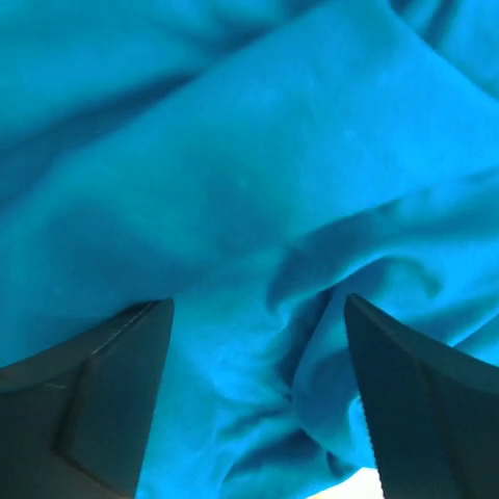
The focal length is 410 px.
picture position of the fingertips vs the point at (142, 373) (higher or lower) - higher
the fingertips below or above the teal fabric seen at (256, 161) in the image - below
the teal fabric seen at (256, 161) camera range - 4.9 inches
